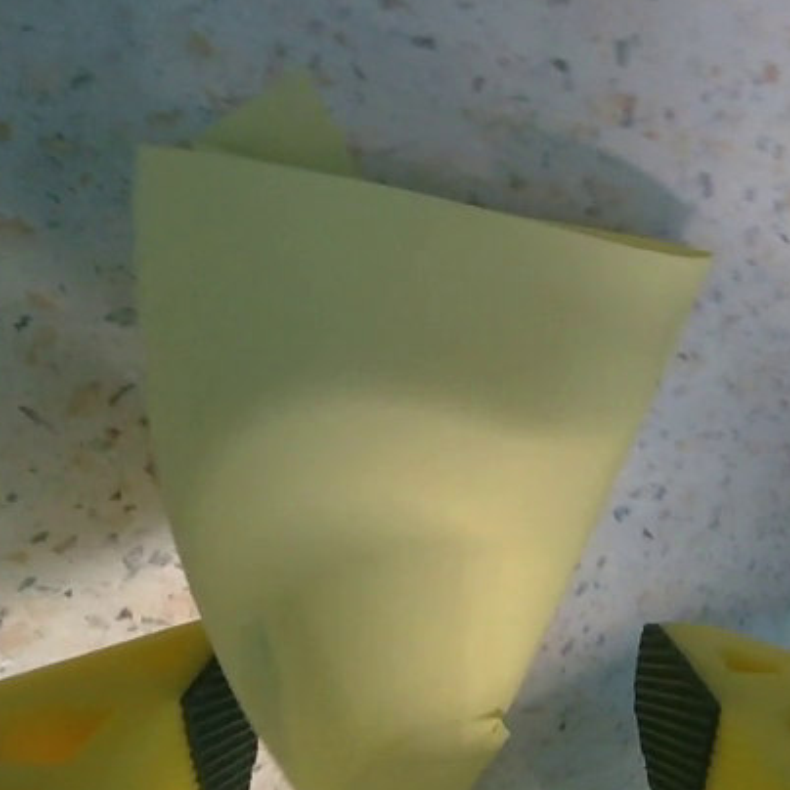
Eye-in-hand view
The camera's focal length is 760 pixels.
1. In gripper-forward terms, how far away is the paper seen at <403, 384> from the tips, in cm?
1.9 centimetres
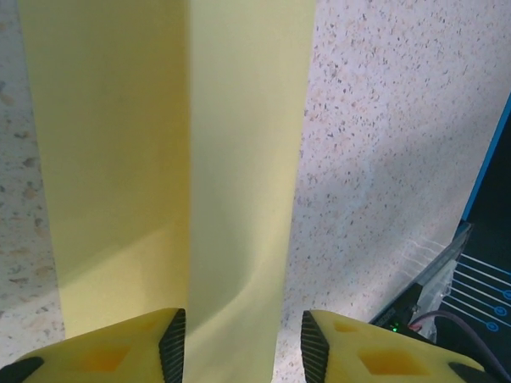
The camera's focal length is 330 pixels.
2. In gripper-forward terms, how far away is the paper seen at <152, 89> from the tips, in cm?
3.2 centimetres
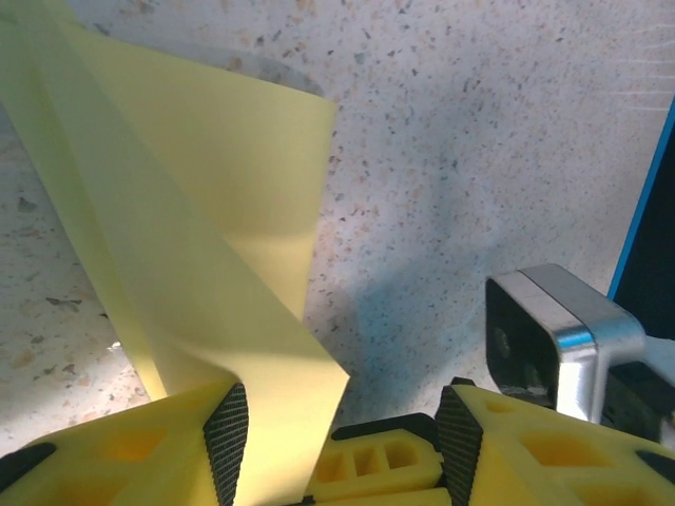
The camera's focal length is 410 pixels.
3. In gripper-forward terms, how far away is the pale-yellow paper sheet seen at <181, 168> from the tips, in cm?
2.3 centimetres
